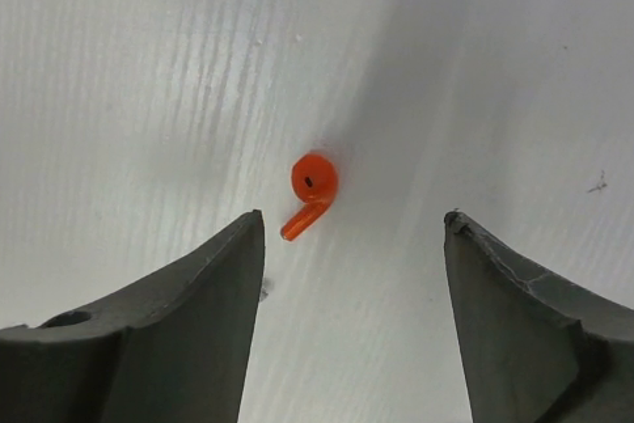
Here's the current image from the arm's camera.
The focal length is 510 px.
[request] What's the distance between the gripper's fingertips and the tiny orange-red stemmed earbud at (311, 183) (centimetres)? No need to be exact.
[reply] 3cm
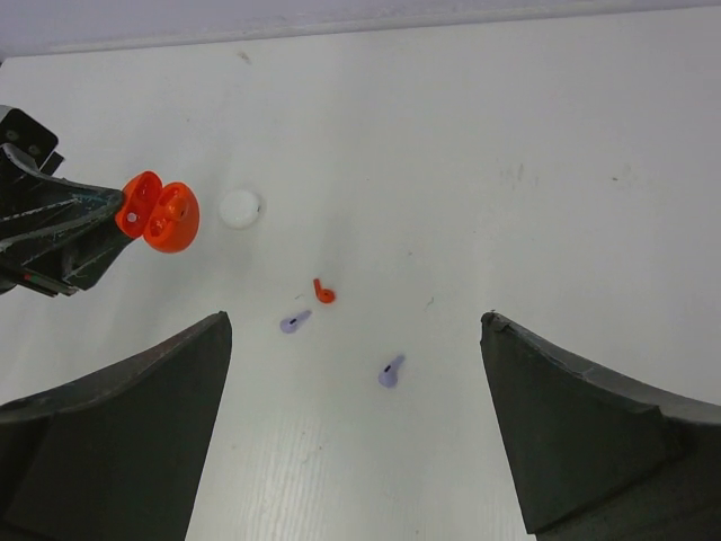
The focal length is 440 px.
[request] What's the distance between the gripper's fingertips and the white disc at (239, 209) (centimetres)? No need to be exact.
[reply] 39cm
